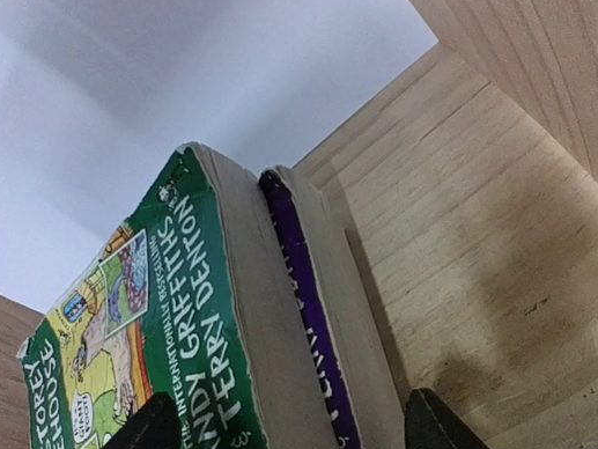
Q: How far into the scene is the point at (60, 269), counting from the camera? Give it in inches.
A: Looks like 19.8 in.
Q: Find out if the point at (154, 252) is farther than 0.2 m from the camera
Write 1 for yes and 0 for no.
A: 0
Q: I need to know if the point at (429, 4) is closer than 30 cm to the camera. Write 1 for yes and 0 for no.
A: 1
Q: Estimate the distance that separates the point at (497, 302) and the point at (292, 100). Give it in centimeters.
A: I'd say 30.8 cm.
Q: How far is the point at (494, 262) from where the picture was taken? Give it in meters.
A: Its depth is about 0.123 m.
